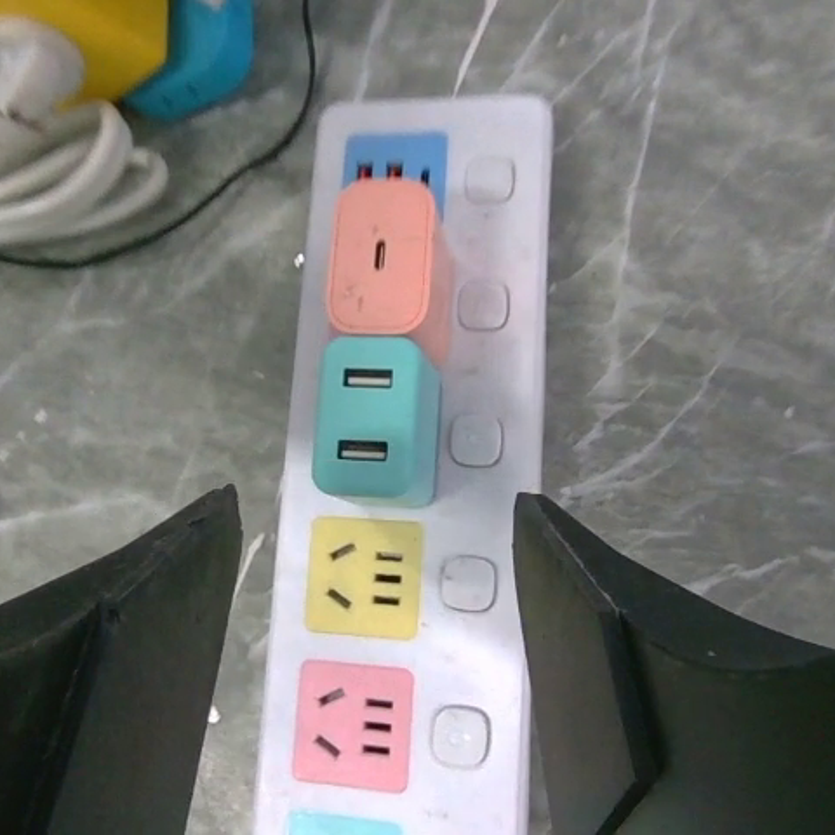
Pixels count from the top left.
Is moving the gripper left a move away from the white plastic power strip? Format: JSON
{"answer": true}
Is the gap between the gripper fingertips and the socket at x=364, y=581 larger than 1.4 inches, measured in a straight line? Format: JSON
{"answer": true}
Along the camera's axes, how far is it from the socket at x=364, y=581 to the pink block at x=354, y=700 in each of left/right, up/down and forward/back? [inches] Positive means right and up and forward. Format: JSON
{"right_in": -0.1, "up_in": -1.3, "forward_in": -0.2}
